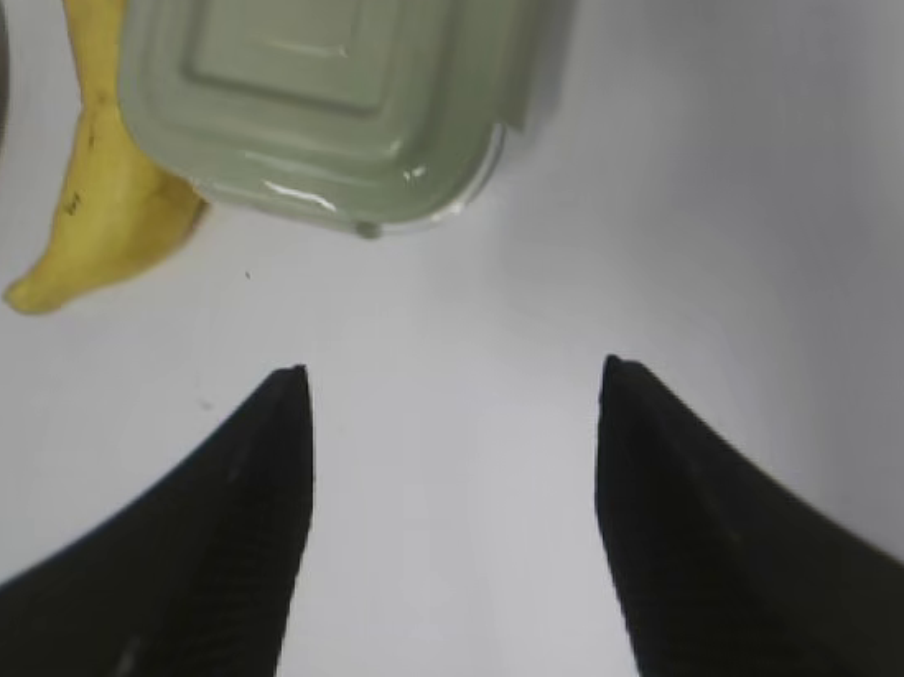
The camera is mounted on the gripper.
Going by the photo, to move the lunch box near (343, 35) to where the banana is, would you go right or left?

left

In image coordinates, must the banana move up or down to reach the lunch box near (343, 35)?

up

